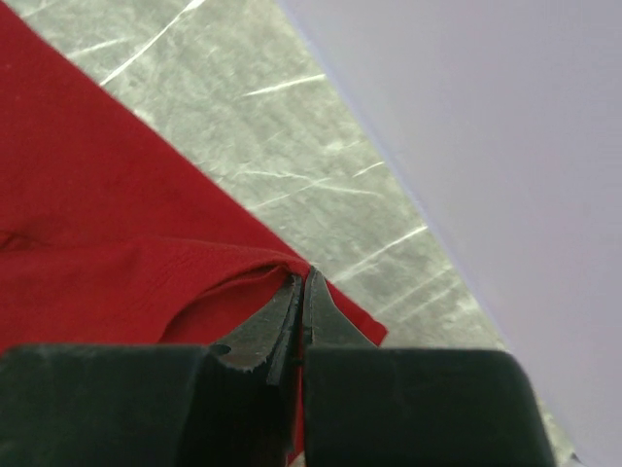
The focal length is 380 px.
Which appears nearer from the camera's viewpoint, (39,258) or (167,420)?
(167,420)

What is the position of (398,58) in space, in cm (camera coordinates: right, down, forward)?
(5.1, -10.9, 24.1)

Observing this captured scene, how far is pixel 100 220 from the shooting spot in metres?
0.217

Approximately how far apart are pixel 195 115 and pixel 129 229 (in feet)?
0.275

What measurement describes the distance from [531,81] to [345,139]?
135 millimetres

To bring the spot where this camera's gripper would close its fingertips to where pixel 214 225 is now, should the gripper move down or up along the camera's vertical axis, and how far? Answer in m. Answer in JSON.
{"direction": "up", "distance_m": 0.022}

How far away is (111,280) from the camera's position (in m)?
0.209

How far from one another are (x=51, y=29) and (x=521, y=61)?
0.840 ft

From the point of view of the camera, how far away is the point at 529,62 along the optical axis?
18.8 centimetres

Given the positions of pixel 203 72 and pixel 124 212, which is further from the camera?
pixel 203 72

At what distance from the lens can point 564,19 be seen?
0.543 feet

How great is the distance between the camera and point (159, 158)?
0.232 m

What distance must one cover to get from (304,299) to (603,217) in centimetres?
20.0

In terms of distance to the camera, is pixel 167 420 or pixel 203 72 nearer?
pixel 167 420

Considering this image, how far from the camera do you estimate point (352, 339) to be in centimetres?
8.1

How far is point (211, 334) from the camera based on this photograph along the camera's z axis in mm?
233

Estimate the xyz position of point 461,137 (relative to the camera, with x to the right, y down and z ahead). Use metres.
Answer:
(0.093, -0.061, 0.250)

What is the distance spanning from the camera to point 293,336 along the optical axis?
90 mm

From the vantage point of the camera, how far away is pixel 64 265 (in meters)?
0.202

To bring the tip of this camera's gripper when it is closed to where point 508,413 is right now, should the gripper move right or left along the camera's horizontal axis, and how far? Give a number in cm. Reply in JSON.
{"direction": "right", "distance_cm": 2.0}

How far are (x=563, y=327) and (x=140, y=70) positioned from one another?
1.185 feet

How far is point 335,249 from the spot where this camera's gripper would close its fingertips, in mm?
143

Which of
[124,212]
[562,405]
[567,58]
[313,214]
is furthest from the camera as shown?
[562,405]

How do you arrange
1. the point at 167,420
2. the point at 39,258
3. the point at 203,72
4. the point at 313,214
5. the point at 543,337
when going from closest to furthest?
the point at 167,420 → the point at 39,258 → the point at 203,72 → the point at 313,214 → the point at 543,337

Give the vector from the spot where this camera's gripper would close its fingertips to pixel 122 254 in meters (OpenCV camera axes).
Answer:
(-0.104, -0.006, 0.063)

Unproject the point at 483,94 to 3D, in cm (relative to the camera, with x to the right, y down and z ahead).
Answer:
(9.4, -7.8, 21.8)
